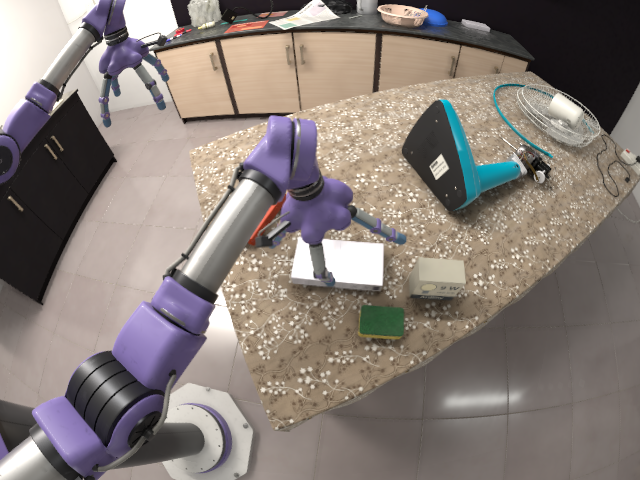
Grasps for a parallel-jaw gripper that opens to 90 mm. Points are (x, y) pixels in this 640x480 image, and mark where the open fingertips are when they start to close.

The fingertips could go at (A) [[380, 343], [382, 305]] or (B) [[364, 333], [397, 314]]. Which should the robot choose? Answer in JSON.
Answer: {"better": "A", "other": "too_narrow"}

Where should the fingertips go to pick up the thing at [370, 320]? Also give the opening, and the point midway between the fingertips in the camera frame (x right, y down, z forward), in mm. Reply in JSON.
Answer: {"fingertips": [[362, 342], [365, 304]], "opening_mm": 89, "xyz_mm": [96, 181, 629]}

